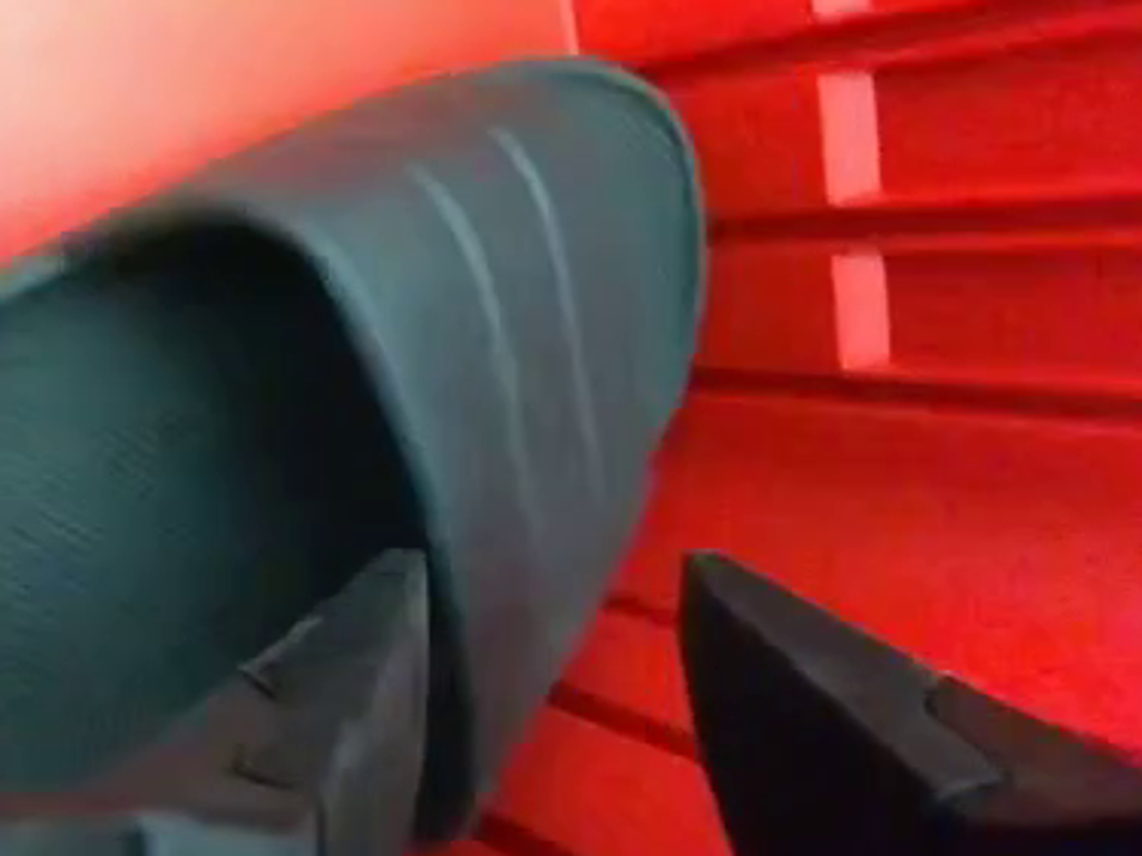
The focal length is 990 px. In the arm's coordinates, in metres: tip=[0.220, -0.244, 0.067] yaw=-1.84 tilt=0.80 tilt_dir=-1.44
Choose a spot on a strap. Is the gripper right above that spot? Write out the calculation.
Strap: pixel (482, 476)
Where the gripper would land: (481, 571)
Offset right in the picture ≈ 0.000 m
Offset up in the picture ≈ 0.011 m
Picture right, in the arm's axes = (cos(yaw), sin(yaw)) = (cos(-1.84), sin(-1.84)) = (-0.266, -0.964)
Picture up, in the arm's axes = (-sin(yaw), cos(yaw)) = (0.964, -0.266)
Move = offset right · picture right + offset up · picture up = 0.000 · (-0.266, -0.964) + 0.011 · (0.964, -0.266) = (0.011, -0.003) m
New position = tip + move = (0.220, -0.244) + (0.011, -0.003) = (0.231, -0.247) m
Length of the move = √(0.011² + (-0.003)²) = 0.011 m
Lined up (within 0.02 m)? 0.011 < 0.02, so yes
